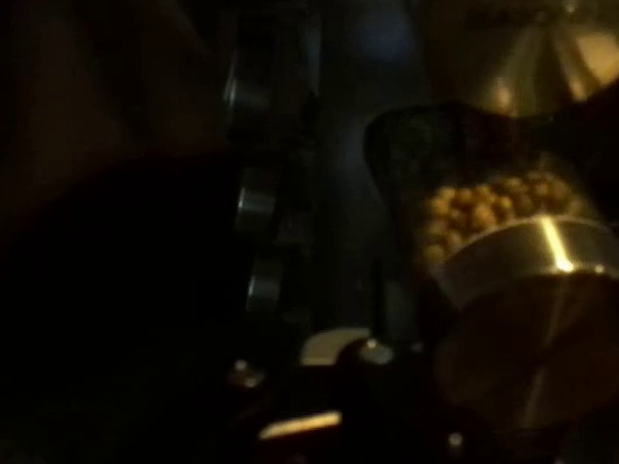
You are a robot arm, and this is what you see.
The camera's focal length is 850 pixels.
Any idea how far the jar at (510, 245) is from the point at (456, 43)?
3.7 centimeters
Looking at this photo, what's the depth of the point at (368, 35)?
18.5 centimeters
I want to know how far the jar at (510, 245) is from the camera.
14.9 centimeters
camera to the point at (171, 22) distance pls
51.1 centimeters
